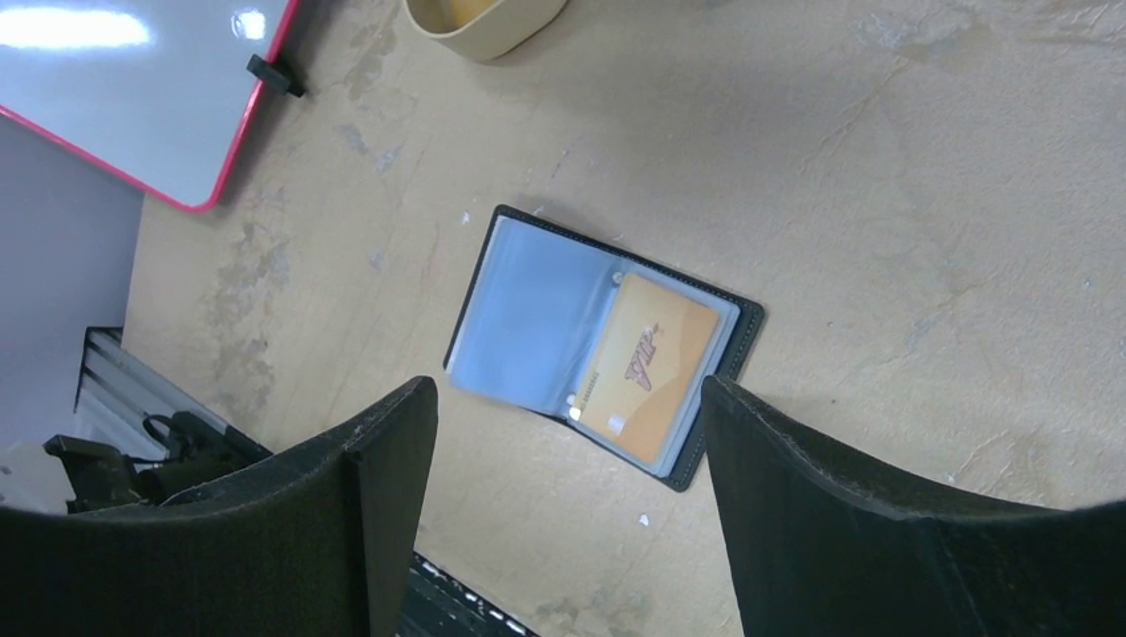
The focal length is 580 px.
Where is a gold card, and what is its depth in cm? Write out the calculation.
Pixel: (655, 339)
Endpoints: (609, 440), (674, 292)
Span in pixels = √((674 - 609)² + (440 - 292)²) = 162 px
Real span ≈ 8.5 cm
Depth = focal length · real span / span in pixels = 580 · 8.5 / 162 = 30.4 cm
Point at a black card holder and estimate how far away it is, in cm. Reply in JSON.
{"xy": [737, 351], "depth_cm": 28.0}
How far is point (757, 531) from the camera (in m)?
0.106
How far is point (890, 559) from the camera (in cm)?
6.1
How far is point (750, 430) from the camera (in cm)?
10.9
